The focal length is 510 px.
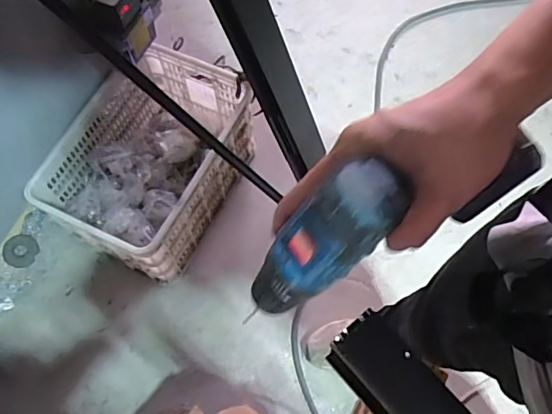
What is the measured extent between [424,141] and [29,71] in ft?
3.658

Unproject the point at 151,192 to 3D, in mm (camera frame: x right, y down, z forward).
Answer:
(-348, -40, 1419)

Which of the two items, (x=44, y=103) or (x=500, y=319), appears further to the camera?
(x=44, y=103)

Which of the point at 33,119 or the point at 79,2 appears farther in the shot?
the point at 33,119

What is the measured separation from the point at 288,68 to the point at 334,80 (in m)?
0.421

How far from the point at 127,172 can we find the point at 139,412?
62.3 centimetres

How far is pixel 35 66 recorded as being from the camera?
3.795 feet

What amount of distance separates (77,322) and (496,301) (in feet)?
3.987

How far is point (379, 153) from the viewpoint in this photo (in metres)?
0.293

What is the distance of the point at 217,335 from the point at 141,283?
0.256m

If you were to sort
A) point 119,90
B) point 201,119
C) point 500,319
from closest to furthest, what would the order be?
point 500,319 < point 119,90 < point 201,119

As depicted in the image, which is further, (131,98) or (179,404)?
(131,98)

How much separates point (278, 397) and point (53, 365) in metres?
0.592

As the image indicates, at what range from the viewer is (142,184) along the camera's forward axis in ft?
4.648

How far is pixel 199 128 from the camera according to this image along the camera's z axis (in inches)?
46.46

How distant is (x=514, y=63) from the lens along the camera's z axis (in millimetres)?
279

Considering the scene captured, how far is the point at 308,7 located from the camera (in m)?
1.787

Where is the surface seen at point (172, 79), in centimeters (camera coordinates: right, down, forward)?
(-30.2, -37.0, 147.0)

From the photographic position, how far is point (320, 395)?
1234mm

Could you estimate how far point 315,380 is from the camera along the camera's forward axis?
4.088 ft

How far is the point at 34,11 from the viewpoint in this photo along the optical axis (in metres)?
1.073

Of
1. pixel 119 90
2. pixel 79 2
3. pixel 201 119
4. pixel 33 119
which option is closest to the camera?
pixel 79 2

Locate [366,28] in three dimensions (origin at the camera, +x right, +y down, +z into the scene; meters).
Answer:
(0.309, -0.609, 1.724)
